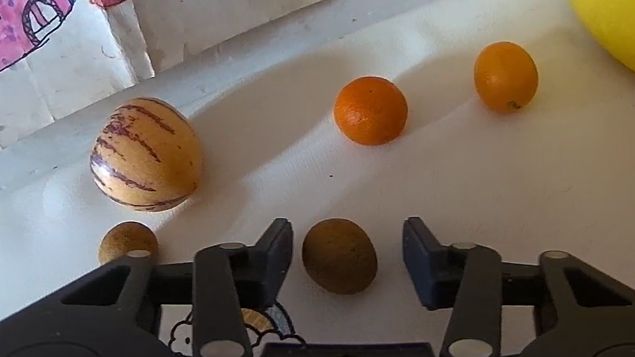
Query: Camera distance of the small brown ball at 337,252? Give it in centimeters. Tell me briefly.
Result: Depth: 14.6 centimeters.
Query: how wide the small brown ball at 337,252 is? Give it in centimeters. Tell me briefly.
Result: Somewhere near 2.7 centimeters.
